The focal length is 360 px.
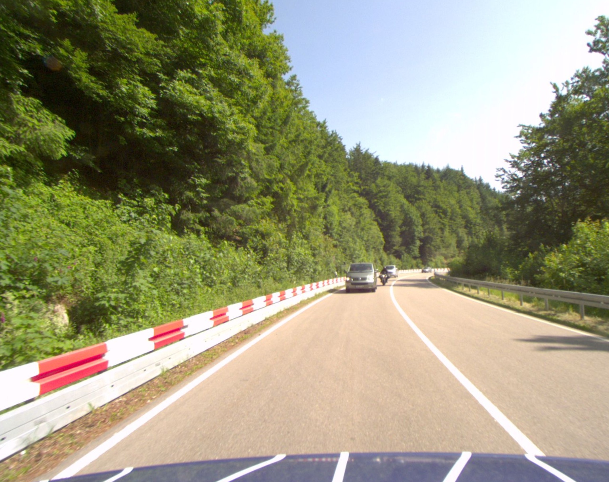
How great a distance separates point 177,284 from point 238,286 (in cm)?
453

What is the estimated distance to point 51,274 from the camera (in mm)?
6662

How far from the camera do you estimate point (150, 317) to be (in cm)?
824

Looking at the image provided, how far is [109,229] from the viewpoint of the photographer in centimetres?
1041

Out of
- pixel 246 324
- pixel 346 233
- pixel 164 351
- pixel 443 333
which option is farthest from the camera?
pixel 346 233

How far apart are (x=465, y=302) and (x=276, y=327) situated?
31.7 ft

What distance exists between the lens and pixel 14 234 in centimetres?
793

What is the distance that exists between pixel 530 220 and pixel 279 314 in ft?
103

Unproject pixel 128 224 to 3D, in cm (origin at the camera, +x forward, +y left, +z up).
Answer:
(1336, 593, 52)

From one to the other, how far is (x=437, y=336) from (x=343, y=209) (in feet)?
179

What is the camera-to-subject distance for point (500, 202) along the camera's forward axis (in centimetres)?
4003

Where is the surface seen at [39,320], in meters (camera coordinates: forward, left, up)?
(6.60, 4.44, -1.38)

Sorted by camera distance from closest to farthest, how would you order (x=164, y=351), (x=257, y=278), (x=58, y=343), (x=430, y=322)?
(x=164, y=351) → (x=58, y=343) → (x=430, y=322) → (x=257, y=278)

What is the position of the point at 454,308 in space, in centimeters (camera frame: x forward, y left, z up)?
(1335, -596, -267)

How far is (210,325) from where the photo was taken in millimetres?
7498

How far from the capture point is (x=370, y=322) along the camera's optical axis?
10606 mm

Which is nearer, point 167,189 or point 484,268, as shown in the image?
point 167,189

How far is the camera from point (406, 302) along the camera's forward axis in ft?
53.9

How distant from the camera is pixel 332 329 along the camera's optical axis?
32.1 ft

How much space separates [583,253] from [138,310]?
17.8m

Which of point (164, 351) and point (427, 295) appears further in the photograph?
point (427, 295)

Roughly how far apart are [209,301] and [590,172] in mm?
29896

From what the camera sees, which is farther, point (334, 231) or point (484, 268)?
point (334, 231)
